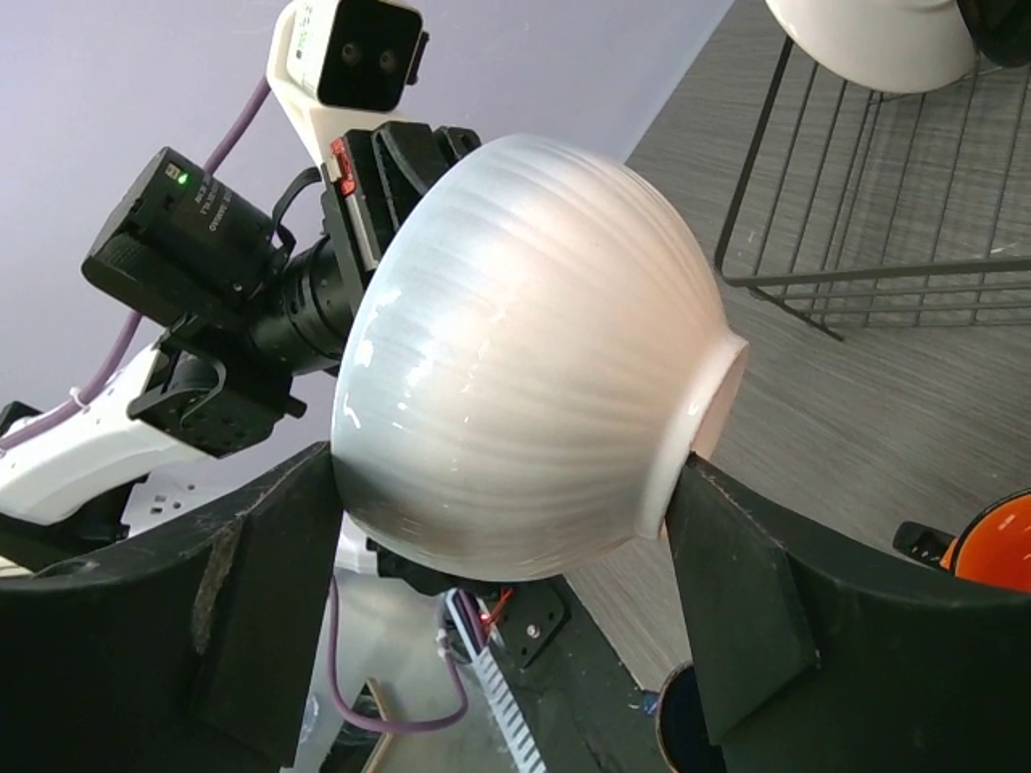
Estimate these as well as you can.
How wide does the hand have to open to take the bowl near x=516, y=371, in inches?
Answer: about 2.9 in
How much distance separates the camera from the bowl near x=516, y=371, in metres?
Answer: about 0.118 m
